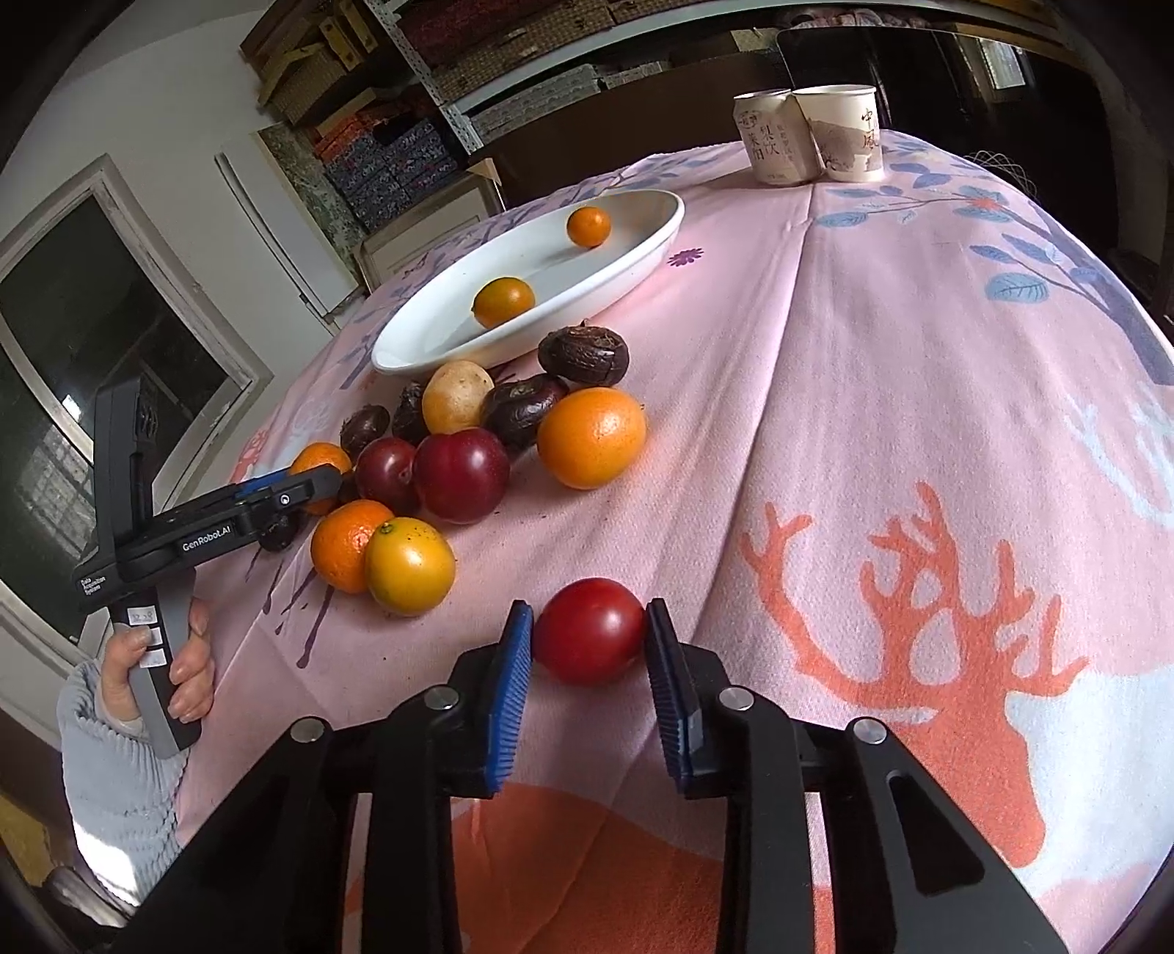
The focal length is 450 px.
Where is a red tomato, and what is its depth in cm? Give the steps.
Location: (588, 630)
Edges: (553, 674), (627, 589)
Apparent size = sqrt((627 - 553)^2 + (674 - 589)^2) = 113 px
Physical size ≈ 2.9 cm
Distance = focal length * physical size / apparent size = 450 * 2.9 / 113 = 11.5 cm
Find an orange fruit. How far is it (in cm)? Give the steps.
Location: (588, 439)
Edges: (553, 474), (630, 396)
Apparent size = sqrt((630 - 553)^2 + (474 - 396)^2) = 110 px
Physical size ≈ 3.9 cm
Distance = focal length * physical size / apparent size = 450 * 3.9 / 110 = 16.0 cm
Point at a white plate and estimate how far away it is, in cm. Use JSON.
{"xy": [556, 279], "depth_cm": 31.7}
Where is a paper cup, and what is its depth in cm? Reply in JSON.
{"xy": [776, 137], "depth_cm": 25.9}
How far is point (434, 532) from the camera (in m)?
0.16
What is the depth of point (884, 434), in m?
0.12
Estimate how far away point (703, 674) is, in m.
0.09
